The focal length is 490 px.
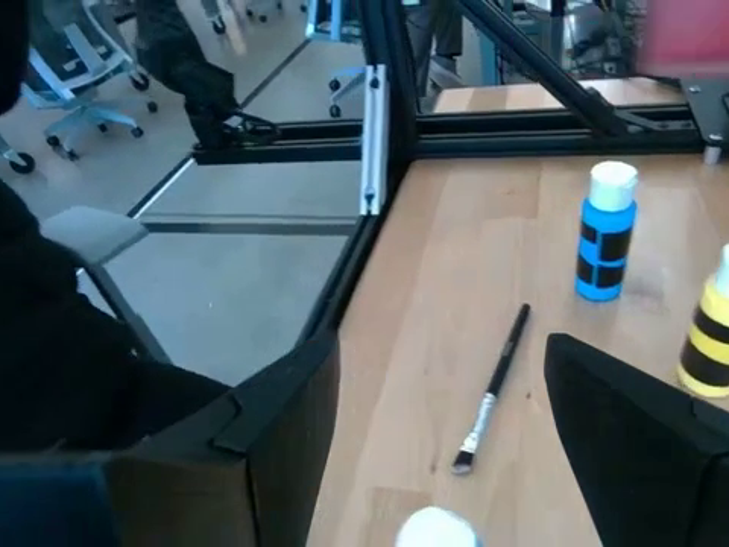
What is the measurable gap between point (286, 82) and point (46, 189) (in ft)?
4.850

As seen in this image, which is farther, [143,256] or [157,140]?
[157,140]

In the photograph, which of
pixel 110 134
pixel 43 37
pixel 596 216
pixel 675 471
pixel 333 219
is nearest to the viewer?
pixel 675 471

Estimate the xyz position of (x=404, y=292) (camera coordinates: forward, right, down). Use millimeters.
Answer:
(400, 33, 15)

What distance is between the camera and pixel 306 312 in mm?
1590

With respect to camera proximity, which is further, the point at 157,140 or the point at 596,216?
the point at 157,140

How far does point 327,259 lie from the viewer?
176.9cm

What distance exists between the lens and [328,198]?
207.2cm

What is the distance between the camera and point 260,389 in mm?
78

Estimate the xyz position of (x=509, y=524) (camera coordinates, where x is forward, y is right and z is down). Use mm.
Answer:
(253, 76, 131)

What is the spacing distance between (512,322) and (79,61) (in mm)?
3214

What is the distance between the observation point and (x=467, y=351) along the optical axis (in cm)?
34.1

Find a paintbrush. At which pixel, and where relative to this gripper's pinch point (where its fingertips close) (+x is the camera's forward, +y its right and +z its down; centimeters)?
(492, 391), offset (19.9, 6.2, 5.6)

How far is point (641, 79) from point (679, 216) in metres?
0.273

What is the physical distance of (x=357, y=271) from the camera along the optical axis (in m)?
0.435

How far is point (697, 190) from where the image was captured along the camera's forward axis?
0.413 m

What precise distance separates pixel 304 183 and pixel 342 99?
80.8cm

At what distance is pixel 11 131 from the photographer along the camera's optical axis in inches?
132.38

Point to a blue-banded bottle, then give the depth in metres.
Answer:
[603, 233], 0.309 metres
